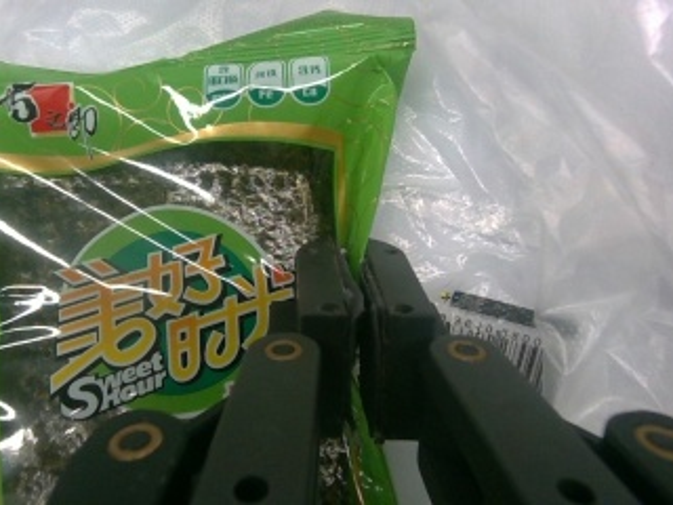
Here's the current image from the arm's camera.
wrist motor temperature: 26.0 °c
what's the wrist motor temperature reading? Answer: 26.0 °c
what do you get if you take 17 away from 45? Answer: 45 minus 17 is 28.
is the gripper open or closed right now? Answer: it looks closed, or very nearly
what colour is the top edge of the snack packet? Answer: the top edge of the packet is bright green.
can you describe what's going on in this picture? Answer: a dark gripper is reaching in from the bottom, with its fingers at the edge of a shiny snack packet that has chinese writing and the words sweet hour on it. the background is crinkly see-through plastic, and part of a barcode is visible on the right.
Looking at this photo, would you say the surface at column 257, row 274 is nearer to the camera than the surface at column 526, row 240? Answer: yep
